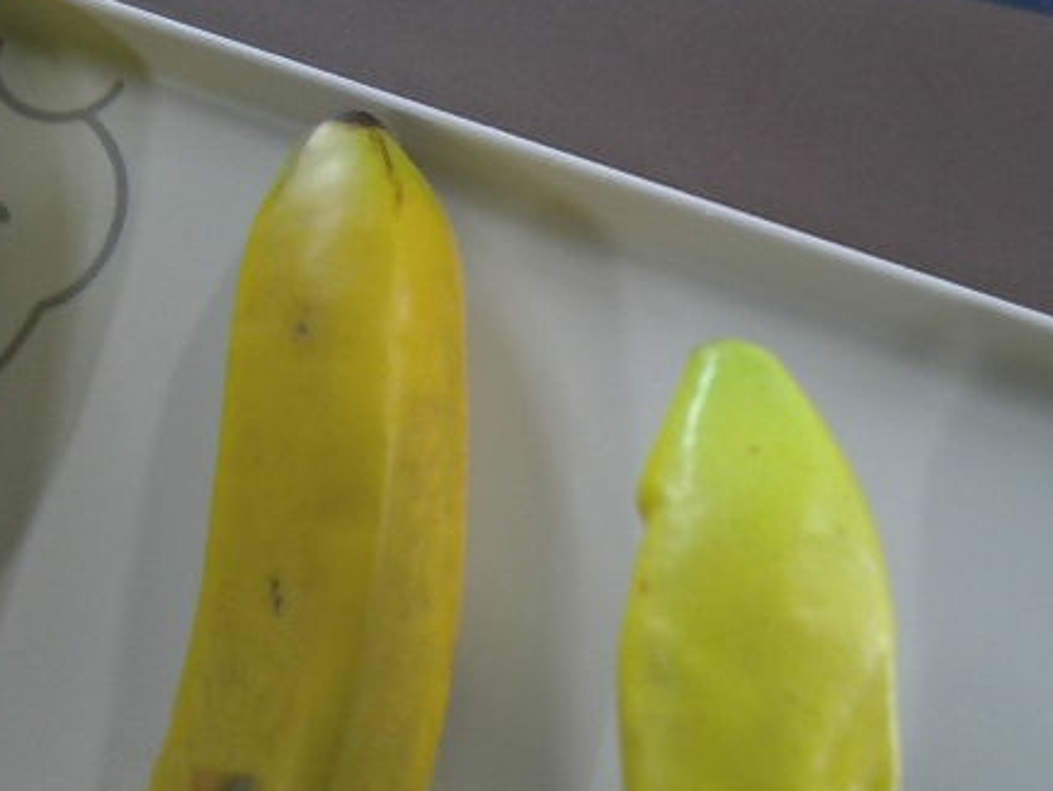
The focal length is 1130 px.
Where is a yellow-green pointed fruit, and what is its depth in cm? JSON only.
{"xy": [755, 653], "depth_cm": 12.4}
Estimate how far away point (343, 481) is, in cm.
16.2
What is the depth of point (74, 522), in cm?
20.1
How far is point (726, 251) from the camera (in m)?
0.201
